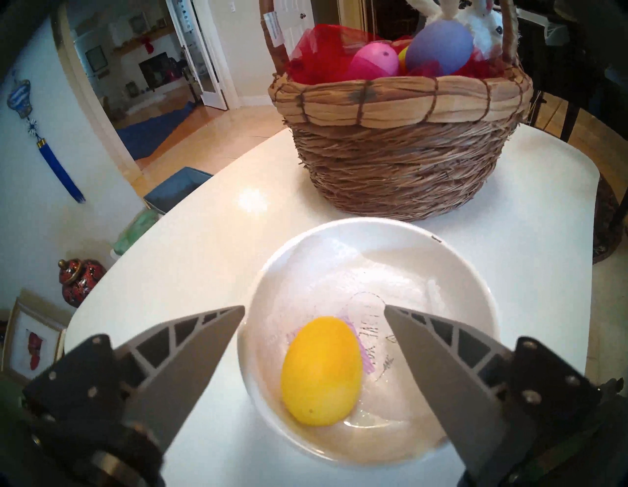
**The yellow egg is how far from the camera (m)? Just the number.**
0.106

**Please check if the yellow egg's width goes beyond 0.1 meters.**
No.

